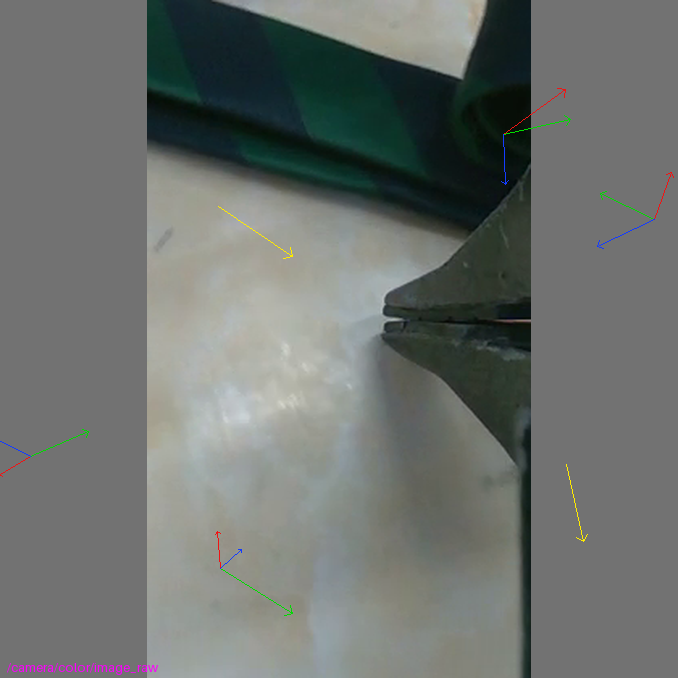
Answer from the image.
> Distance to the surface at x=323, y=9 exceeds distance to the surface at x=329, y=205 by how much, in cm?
3.1cm.
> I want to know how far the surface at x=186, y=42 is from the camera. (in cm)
17.5cm.
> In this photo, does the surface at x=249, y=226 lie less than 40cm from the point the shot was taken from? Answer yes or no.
Yes.
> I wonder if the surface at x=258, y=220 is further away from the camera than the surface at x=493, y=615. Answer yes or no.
Yes.
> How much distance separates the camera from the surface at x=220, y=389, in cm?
14.5cm.
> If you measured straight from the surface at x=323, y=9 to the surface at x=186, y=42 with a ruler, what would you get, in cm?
4.6cm.
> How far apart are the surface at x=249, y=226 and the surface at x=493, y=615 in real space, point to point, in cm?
9.8cm.
